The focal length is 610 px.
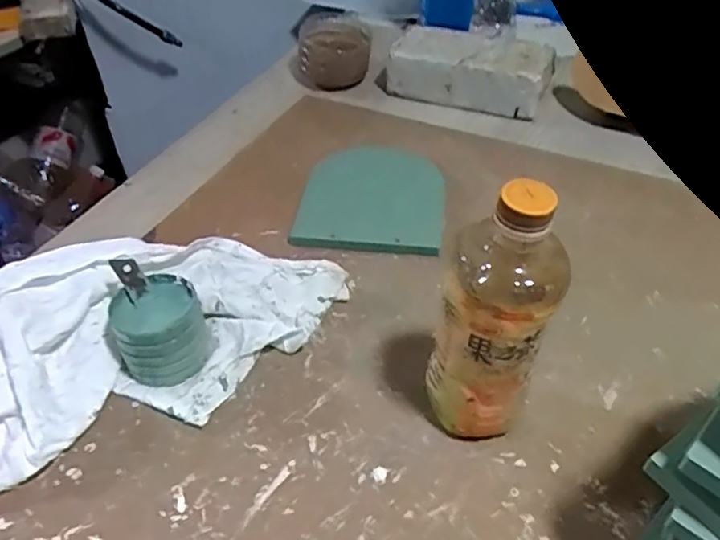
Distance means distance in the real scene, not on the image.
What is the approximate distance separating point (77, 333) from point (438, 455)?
0.29 meters

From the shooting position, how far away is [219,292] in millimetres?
513

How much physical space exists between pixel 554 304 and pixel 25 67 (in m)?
1.20

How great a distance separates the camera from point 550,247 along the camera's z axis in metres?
0.35

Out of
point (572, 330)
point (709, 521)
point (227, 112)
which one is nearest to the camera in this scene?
point (709, 521)

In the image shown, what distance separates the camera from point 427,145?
0.73 m

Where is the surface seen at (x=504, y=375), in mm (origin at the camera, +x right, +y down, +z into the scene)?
(89, 66, 376)

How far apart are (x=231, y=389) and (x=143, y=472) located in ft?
0.28

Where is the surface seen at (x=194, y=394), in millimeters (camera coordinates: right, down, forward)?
(-128, 96, 468)

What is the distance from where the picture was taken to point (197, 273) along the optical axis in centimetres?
54.2

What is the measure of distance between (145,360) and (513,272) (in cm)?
28.2

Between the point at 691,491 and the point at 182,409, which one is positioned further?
the point at 182,409

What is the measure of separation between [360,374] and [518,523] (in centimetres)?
16.1

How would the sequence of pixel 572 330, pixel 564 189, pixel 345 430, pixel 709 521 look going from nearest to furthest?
pixel 709 521
pixel 345 430
pixel 572 330
pixel 564 189

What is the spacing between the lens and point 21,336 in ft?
1.45

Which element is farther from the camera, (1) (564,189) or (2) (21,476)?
(1) (564,189)

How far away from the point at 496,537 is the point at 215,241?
34.8 cm

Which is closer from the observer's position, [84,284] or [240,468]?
[240,468]

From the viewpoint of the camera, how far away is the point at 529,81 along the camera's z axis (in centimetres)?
74.9

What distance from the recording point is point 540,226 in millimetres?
323

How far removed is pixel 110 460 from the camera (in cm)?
43.7

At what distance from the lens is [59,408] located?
17.44 inches

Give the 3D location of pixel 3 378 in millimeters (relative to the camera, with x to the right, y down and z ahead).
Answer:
(-262, 80, 446)
